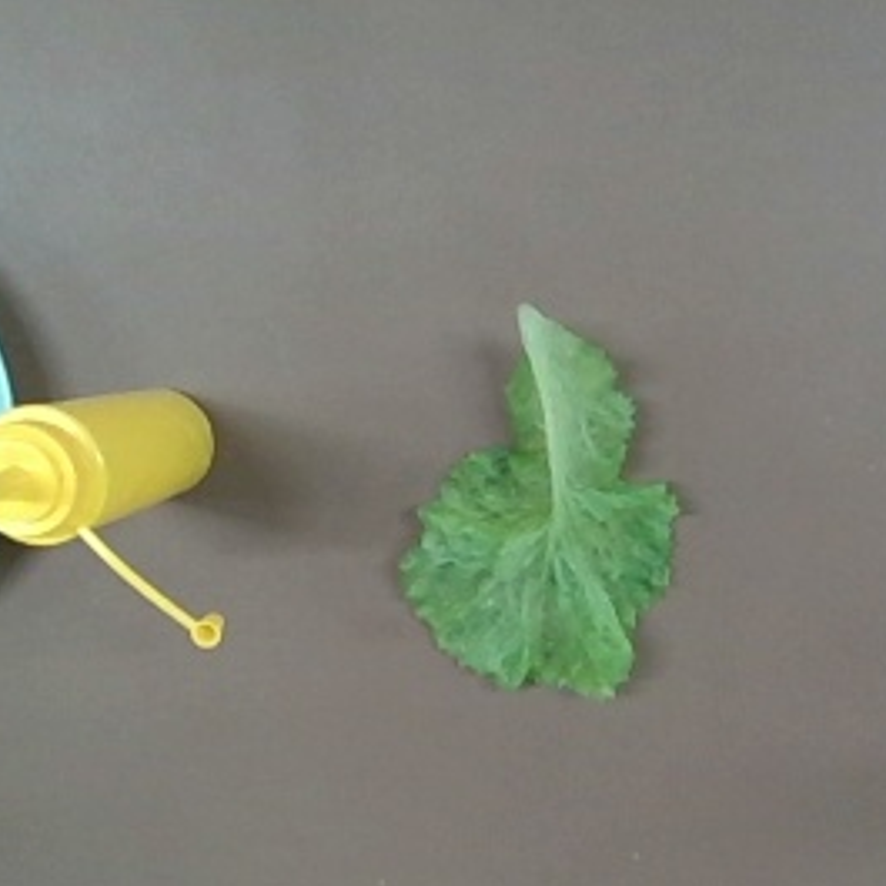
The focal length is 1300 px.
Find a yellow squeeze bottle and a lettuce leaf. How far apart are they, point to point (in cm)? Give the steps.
Yellow squeeze bottle: at (58, 469), depth ≈ 42.7 cm
Lettuce leaf: at (539, 560), depth ≈ 56.7 cm
Offset across the image ≈ 15.9 cm
Depth offset = 56.7 − 42.7 = 14.0 cm
Distance = √(offset across the image² + depth offset²) = √(15.9² + 14.0²) = 21.2 cm
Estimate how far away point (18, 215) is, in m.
0.55
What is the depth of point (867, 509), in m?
0.58
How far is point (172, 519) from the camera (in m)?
0.58
